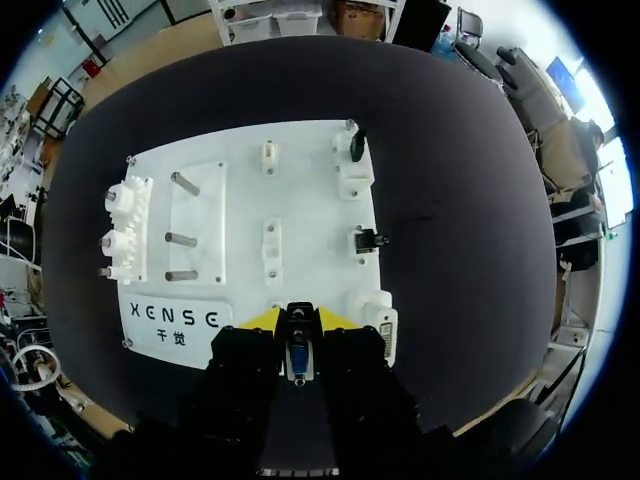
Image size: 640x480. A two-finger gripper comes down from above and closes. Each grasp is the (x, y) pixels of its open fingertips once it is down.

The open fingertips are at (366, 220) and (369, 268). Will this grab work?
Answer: Yes

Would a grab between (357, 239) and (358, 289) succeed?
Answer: No

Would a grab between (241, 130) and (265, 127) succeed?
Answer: No

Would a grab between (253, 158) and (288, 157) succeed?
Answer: Yes

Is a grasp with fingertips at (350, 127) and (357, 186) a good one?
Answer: Yes

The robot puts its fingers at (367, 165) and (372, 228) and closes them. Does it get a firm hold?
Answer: No

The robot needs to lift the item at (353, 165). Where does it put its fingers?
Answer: [[325, 163], [384, 159]]

